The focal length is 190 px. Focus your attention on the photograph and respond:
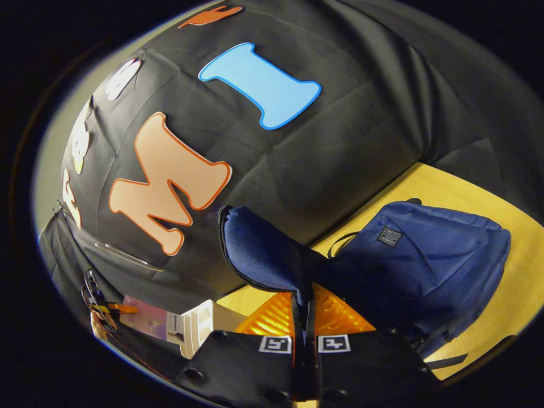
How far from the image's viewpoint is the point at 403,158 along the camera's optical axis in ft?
1.18

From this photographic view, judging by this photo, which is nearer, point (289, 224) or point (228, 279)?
point (289, 224)

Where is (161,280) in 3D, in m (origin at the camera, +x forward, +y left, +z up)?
(0.567, 0.459, -0.328)

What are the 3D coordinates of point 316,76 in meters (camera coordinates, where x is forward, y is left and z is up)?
(0.271, -0.072, 0.293)

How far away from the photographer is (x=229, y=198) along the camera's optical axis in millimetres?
400

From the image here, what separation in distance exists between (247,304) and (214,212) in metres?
0.39

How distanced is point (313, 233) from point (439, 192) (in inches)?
13.83

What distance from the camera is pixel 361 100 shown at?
28.7cm

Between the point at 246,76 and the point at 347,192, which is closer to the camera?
the point at 246,76

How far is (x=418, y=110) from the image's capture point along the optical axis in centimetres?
28.0

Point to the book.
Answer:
(150, 323)

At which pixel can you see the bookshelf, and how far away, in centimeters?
(200,326), 32.4 centimeters

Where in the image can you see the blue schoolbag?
(430, 255)

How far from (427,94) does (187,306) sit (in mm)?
1252

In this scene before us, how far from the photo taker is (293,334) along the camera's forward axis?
0.07m

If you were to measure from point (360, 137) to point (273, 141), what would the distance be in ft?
0.60

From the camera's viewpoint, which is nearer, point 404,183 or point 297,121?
point 297,121

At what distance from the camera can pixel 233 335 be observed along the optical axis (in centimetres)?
6.4

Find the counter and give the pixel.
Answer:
[527,266]

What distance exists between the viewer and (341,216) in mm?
465

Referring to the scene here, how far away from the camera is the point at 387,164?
0.37 meters
